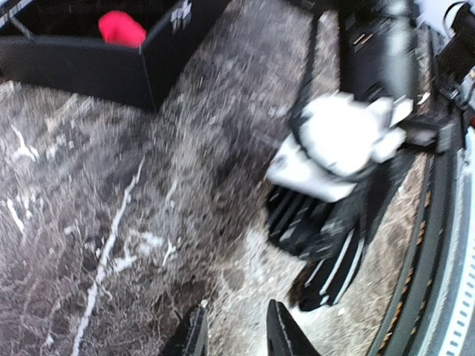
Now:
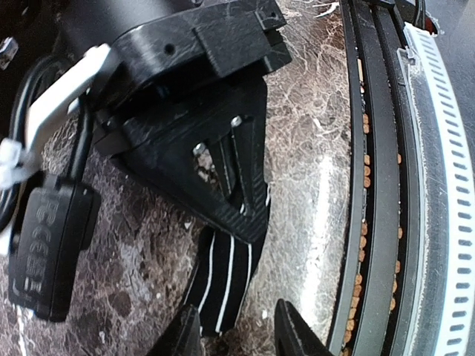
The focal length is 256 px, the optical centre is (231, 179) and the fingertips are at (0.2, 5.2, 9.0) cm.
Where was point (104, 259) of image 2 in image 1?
[229, 238]
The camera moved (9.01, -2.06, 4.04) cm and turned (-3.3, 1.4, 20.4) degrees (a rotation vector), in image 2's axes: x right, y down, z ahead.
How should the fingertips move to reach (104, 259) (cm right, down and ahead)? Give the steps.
In image 1: (229, 238)
Lens distortion: too large to triangulate
Depth by eye ≈ 14.6 cm
Right of the camera ≈ -8.2 cm
Down from the camera ≈ 5.2 cm
Offset = (right, down, depth) − fingertips = (-8.2, 5.2, 14.6) − (0.2, 5.2, 9.0) = (-8.4, 0.0, 5.6) cm
Between the fingers? no
